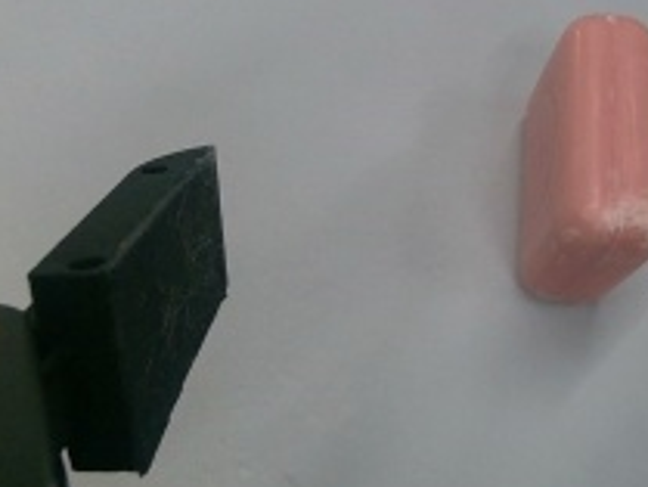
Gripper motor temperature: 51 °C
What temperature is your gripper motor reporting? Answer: 51 °C
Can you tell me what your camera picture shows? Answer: It shows a dark gripper finger on the left and a pink, rounded-edged block on the right, against a plain grey surface.
Is it the case that the point at [432, 463] is closer to the camera than the point at [292, 178]? Format: JSON Answer: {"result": true}
What's the camera depth reading for the plain salmon-pink block at pixel [590, 156]? I need it in metres. Format: JSON Answer: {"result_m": 0.171}
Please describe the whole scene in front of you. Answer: A plain, pale grey surface fills most of the view, with soft shadows on it. A dark, scuffed gripper finger with two small holes along its top reaches in from the left. On the right, partly cut off by the edge of the picture, is a smooth pink block with rounded edges and a whitish worn patch.
